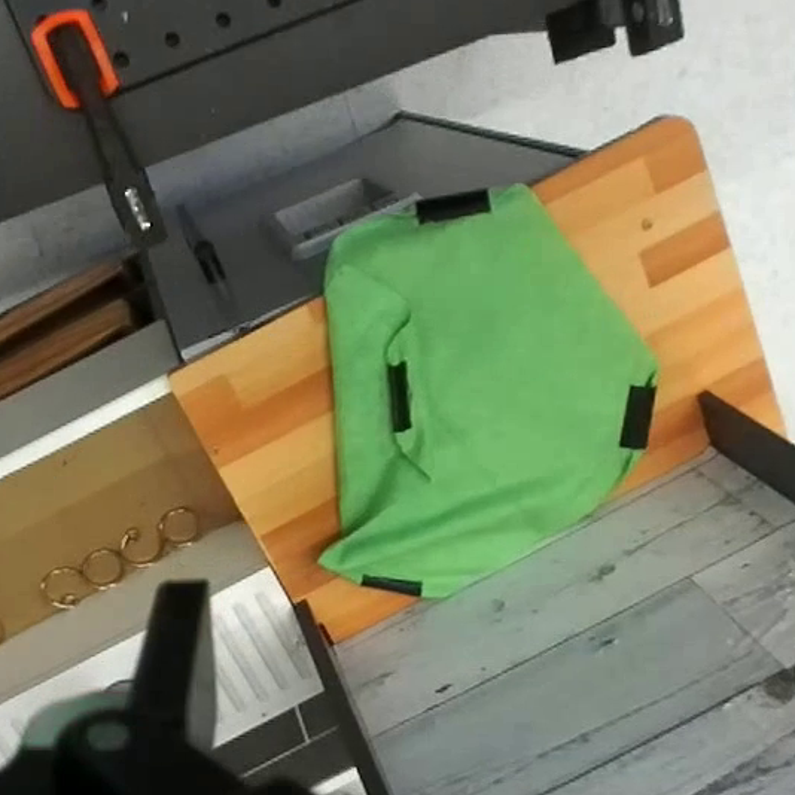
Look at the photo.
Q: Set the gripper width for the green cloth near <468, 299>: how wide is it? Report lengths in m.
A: 0.21
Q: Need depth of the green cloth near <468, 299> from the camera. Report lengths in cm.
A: 74
